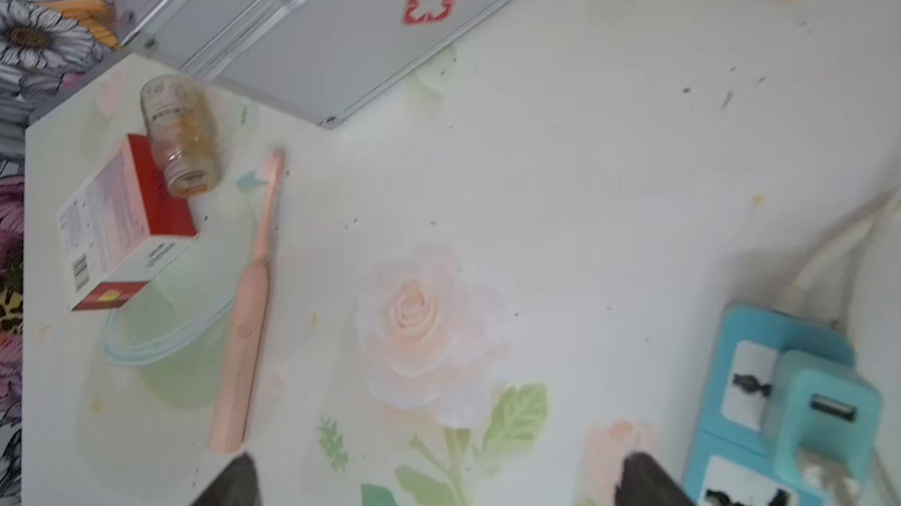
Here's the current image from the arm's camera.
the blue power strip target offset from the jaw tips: 13.4 centimetres to the right / 12.5 centimetres down / 8.0 centimetres forward
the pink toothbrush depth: 39.8 centimetres
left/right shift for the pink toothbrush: 15.1 centimetres to the left
